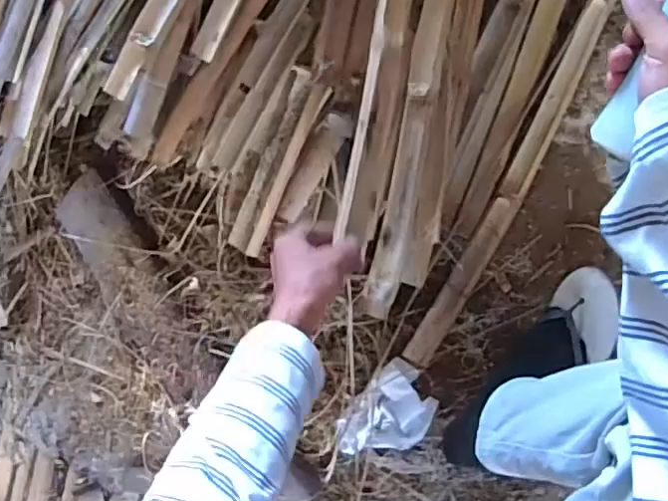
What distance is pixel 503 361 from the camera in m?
0.77

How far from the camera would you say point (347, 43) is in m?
0.67

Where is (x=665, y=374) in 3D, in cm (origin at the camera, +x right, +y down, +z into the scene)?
(18.6, 7.3, 30.7)

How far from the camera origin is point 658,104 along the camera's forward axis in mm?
270

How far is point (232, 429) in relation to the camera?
44.1 cm

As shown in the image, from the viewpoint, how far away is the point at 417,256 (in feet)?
2.36

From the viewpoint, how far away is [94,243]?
969mm

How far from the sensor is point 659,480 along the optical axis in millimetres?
310

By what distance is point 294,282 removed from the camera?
0.56m

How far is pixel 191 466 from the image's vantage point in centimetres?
40.8

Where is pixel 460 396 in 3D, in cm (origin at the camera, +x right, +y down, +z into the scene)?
(16.9, 19.6, 79.8)
